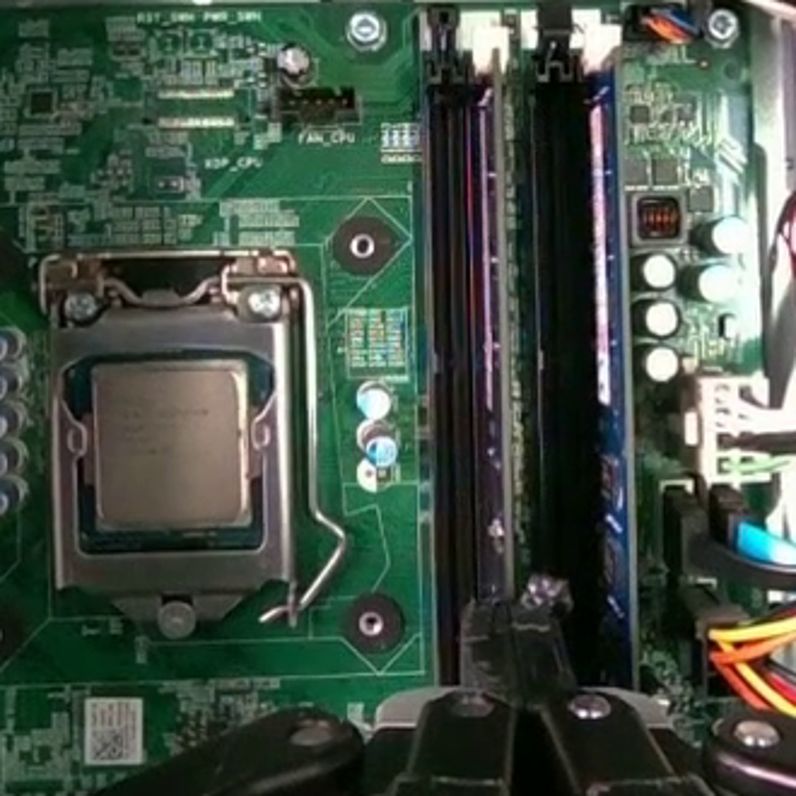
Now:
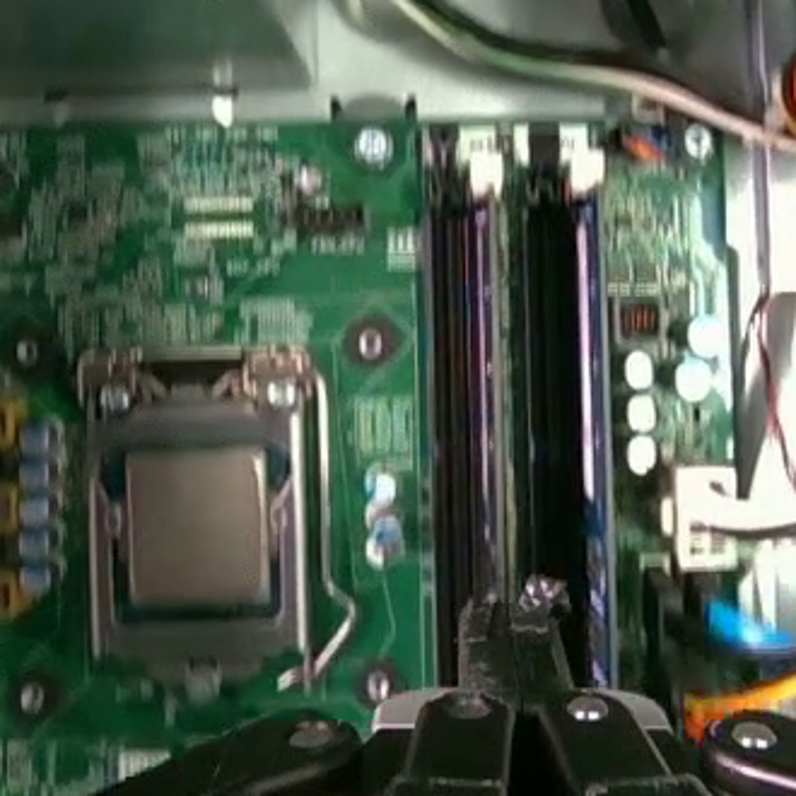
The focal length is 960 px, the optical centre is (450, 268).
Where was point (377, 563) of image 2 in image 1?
[370, 487]
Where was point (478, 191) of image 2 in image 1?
[481, 70]
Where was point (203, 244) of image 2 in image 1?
[179, 137]
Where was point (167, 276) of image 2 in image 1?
[139, 171]
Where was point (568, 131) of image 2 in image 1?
[580, 15]
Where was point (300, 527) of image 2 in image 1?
[284, 447]
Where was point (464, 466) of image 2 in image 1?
[465, 381]
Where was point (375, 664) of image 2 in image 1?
[367, 599]
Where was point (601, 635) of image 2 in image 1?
[619, 560]
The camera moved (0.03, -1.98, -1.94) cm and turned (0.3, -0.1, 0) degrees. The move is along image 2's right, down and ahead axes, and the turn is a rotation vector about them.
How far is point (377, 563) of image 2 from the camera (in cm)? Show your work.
Same point in image 1: (370, 487)
Lens distortion: small
Corrected for the turn = (370, 487) rotated by (-0.3, 0.1, 0) degrees = (372, 492)
Parallax in y = 492 - 563 = -71 px
Pixels from centre = 492 - 268 = 224 px
Depth = (focal length * move down - pixels from centre * move ahead) / parallax = (960 * (-1.98) - 224 * (-1.94)) / (-71) = (-1900.8 - (-434.56)) / (-71) = -1466.24 / (-71) = 20.7 cm
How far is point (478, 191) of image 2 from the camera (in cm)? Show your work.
Same point in image 1: (481, 70)
Lens distortion: small
Corrected for the turn = (481, 70) rotated by (-0.3, 0.1, 0) degrees = (483, 75)
Parallax in y = 75 - 191 = -116 px
Pixels from centre = 75 - 268 = -193 px
Depth = (focal length * move down - pixels from centre * move ahead) / parallax = (960 * (-1.98) - (-193) * (-1.94)) / (-116) = (-1900.8 - 374.42) / (-116) = -2275.22 / (-116) = 19.6 cm
